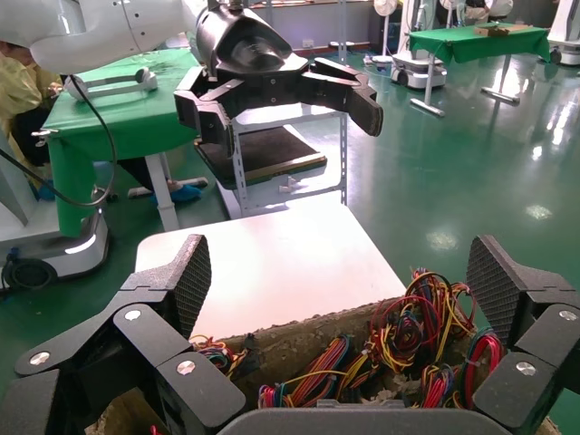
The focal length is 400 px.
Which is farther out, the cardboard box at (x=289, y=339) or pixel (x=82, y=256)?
pixel (x=82, y=256)
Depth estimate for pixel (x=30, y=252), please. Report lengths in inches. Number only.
66.2
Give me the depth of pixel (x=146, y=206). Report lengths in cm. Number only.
228.0
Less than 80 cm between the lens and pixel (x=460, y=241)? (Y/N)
N.
